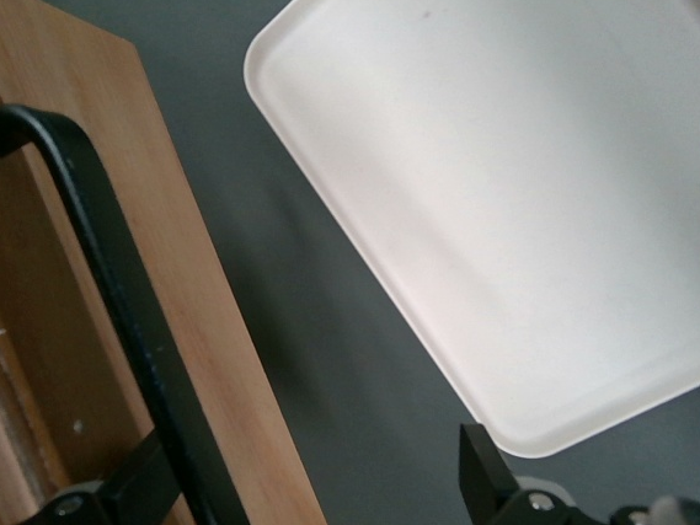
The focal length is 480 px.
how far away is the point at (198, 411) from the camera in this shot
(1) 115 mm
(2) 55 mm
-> 1
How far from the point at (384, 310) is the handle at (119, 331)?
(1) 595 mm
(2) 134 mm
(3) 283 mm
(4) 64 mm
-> 3
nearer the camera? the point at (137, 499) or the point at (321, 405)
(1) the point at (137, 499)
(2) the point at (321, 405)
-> 1
